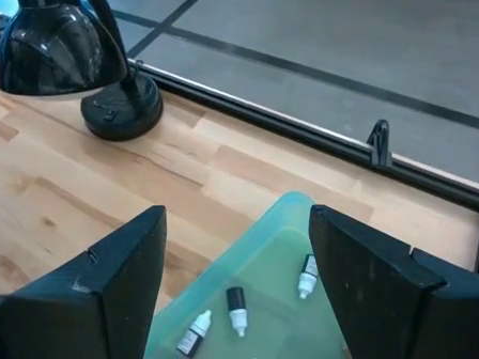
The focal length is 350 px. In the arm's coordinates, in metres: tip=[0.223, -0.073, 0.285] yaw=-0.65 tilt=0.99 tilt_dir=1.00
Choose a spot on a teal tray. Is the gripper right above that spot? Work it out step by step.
Teal tray: at (269, 254)
Spot straight below the gripper: (260, 355)
Offset right in the image ≈ 0.020 m
Offset up in the image ≈ 0.107 m
Image right, in the arm's axes = (cos(yaw), sin(yaw)) = (cos(-0.65), sin(-0.65)) = (0.796, -0.605)
Image up, in the arm's axes = (-sin(yaw), cos(yaw)) = (0.605, 0.796)
Move = offset right * image right + offset up * image up = 0.020 * (0.796, -0.605) + 0.107 * (0.605, 0.796) = (0.081, 0.073) m
Goal = tip + move = (0.223, -0.073) + (0.081, 0.073) = (0.304, 0.000) m
Length of the move = sqrt(0.081^2 + 0.073^2) = 0.109 m
Lined up (within 0.02 m)? 0.109 >= 0.02, so no
